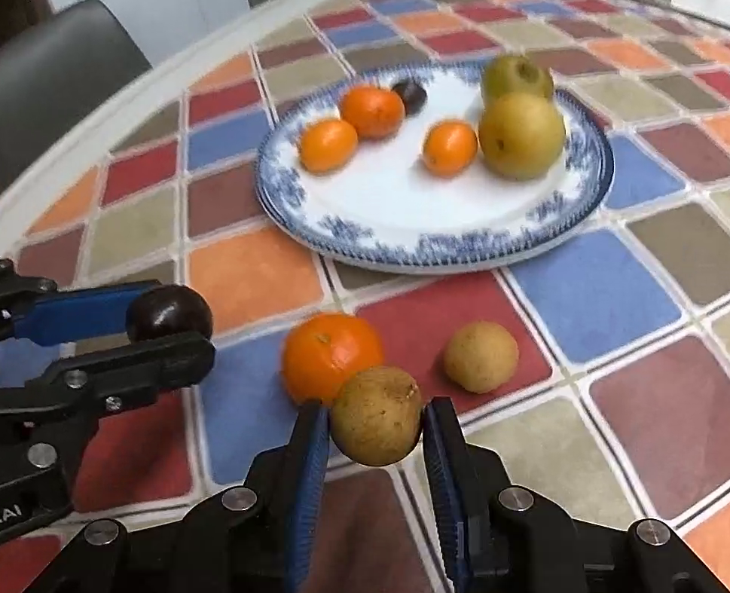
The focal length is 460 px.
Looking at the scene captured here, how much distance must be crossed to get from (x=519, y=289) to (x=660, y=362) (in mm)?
73

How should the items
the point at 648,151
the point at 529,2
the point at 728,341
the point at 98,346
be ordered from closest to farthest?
the point at 728,341, the point at 98,346, the point at 648,151, the point at 529,2

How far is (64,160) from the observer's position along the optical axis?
1.229 feet

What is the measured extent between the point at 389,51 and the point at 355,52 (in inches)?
1.36

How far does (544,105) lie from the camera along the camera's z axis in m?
0.220

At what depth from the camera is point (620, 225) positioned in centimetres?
22.0

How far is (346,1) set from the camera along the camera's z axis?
0.529 m

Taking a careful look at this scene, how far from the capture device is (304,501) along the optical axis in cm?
8.3

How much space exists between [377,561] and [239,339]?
0.116 m

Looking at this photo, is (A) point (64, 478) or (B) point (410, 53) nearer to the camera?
(A) point (64, 478)

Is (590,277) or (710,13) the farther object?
(710,13)

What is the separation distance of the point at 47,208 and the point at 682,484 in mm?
453

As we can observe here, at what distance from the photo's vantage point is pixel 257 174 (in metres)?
0.266

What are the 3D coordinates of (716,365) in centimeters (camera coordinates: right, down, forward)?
(15.6, 3.2, 16.2)

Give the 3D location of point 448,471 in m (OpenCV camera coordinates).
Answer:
(0.016, 0.034, 0.086)

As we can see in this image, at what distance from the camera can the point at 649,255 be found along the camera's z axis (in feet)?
0.672

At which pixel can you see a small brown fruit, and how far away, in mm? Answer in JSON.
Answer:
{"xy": [376, 415], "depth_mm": 112}

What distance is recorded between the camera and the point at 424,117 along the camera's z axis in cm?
29.9
